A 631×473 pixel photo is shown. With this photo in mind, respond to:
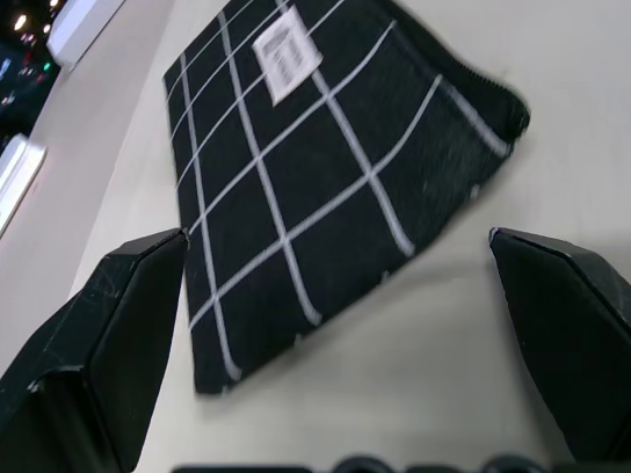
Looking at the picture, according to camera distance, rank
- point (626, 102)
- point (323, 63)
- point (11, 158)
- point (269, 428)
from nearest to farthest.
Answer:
point (626, 102)
point (269, 428)
point (323, 63)
point (11, 158)

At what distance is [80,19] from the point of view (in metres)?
0.56

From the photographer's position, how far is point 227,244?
164 millimetres

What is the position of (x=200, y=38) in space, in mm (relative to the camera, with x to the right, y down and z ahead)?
(-68, -116, 261)

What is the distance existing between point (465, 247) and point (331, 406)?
0.180 feet

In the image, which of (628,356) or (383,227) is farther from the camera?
(383,227)

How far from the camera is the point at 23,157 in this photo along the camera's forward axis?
19.52 inches

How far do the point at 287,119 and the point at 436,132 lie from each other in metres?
0.07

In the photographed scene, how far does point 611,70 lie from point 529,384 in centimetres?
7.8

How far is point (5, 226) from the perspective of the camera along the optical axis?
499mm

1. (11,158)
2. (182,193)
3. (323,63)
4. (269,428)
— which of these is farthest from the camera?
(11,158)

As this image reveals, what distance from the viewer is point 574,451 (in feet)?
0.26

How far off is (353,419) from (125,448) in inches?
2.47

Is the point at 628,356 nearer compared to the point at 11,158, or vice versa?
the point at 628,356

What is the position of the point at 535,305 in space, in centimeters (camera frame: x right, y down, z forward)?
(4.2, 1.3, 8.7)

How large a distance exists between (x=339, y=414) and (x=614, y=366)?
2.76 inches

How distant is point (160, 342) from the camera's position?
0.09 meters

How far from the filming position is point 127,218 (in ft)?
0.88

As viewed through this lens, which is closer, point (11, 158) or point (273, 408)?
point (273, 408)

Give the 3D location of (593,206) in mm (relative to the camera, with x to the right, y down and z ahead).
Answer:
(62, -7, 101)

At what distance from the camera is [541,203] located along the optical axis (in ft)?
0.35

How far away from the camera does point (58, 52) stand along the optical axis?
1.912 ft

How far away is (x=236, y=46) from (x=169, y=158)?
0.08 meters
